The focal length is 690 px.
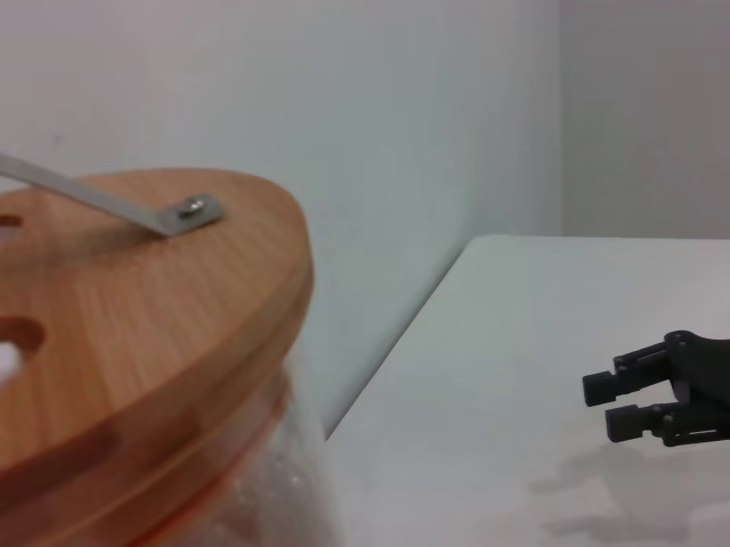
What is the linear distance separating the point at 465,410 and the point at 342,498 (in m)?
0.128

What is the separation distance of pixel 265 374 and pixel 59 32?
271mm

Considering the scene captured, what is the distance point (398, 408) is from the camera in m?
0.581

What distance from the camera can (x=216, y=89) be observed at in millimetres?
423

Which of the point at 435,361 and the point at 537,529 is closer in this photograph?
the point at 537,529

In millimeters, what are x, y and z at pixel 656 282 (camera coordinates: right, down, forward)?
(298, 6, 697)

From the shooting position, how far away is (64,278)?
143 millimetres

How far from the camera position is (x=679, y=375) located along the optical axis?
0.450 metres

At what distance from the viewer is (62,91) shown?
331mm

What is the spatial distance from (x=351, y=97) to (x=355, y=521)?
326mm

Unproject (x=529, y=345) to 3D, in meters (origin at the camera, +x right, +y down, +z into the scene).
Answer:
(0.157, 0.063, 0.632)

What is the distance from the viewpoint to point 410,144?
669 mm

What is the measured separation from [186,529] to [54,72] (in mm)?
271

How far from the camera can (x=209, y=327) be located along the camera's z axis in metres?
0.115

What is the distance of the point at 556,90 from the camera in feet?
3.656

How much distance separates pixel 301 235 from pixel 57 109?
0.772 feet

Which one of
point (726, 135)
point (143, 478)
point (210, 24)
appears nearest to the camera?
point (143, 478)

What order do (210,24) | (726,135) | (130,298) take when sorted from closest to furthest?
(130,298) < (210,24) < (726,135)

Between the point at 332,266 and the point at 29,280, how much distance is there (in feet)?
1.384

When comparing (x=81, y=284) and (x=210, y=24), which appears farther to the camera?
(x=210, y=24)

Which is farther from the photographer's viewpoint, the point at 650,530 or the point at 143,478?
the point at 650,530

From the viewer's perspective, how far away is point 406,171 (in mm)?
667

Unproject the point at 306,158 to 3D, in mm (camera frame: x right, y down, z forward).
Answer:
(-38, -87, 516)
